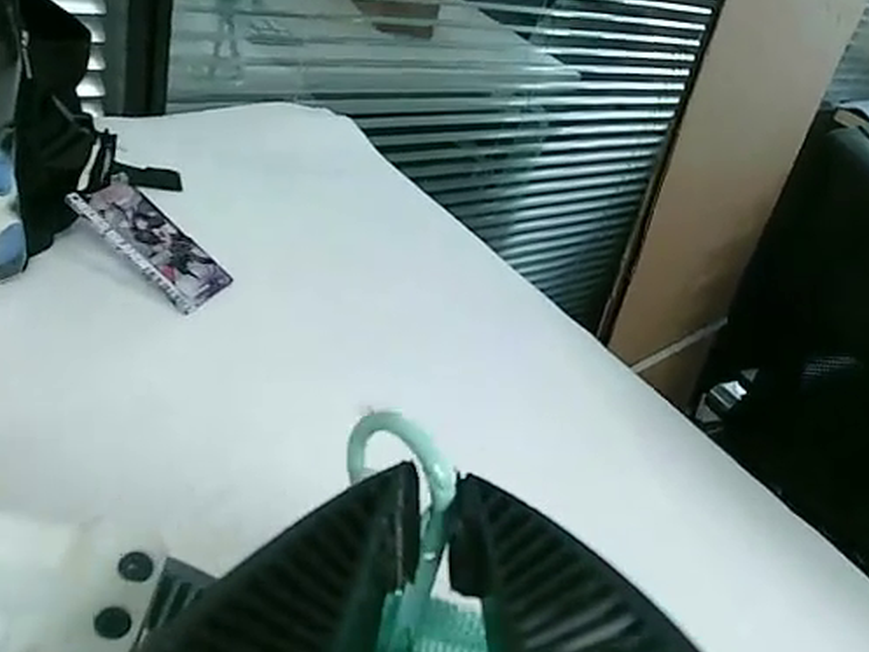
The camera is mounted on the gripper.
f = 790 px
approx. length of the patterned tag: 0.10 meters.
